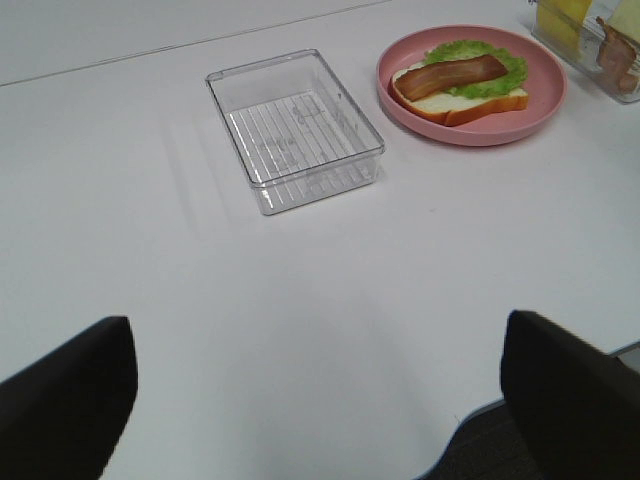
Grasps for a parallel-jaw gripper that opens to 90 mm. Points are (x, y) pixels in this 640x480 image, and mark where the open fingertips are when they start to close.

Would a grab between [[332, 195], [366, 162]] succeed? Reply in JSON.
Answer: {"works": false, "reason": "finger_hits_object"}

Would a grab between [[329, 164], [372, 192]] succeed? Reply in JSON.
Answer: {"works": true}

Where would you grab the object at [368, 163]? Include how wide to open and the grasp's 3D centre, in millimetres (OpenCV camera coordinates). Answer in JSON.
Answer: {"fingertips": [[220, 154], [245, 147]], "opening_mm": 27, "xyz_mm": [-89, -70, 516]}

